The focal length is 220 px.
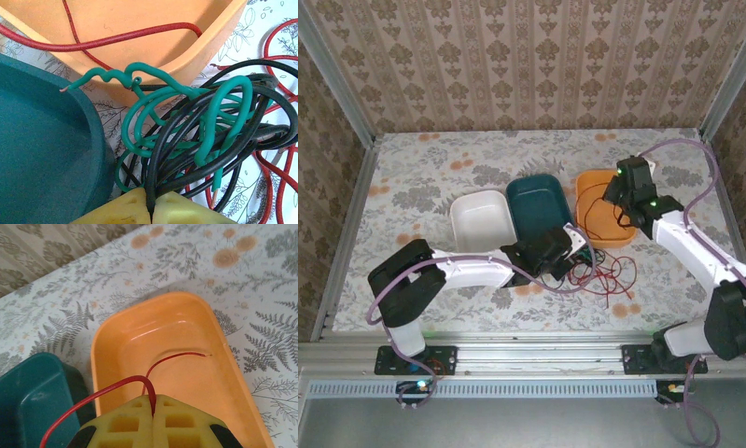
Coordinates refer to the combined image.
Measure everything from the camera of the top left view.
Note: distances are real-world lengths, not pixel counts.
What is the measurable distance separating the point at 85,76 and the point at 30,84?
0.193ft

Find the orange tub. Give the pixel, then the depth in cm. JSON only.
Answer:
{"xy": [151, 18], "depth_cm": 21.0}

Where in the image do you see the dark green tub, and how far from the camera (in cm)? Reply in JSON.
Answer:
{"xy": [22, 154], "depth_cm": 17.5}

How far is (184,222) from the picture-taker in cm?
7.2

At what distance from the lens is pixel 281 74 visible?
0.571 feet

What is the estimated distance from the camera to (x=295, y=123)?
0.09 m

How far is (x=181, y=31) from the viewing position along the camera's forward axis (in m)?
0.20

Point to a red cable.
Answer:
(290,181)

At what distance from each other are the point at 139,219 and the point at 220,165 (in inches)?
1.28

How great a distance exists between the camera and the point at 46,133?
17.9cm

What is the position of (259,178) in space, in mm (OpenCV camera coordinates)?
(75, 45, 147)

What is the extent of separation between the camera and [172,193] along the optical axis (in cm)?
8.5

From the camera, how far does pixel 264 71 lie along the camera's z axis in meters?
0.18

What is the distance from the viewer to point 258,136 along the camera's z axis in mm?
93

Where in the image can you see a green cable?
(217, 126)

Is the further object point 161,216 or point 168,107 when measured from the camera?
point 168,107

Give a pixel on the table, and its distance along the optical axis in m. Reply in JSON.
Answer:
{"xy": [290, 0], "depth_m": 0.200}

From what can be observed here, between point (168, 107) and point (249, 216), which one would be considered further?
point (168, 107)

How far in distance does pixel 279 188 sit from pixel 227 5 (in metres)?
0.16

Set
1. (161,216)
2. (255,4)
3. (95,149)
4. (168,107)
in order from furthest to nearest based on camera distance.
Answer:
(255,4) → (168,107) → (95,149) → (161,216)

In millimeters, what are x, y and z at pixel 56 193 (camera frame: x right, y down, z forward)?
(-68, 61, 159)

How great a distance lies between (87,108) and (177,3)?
0.506 feet
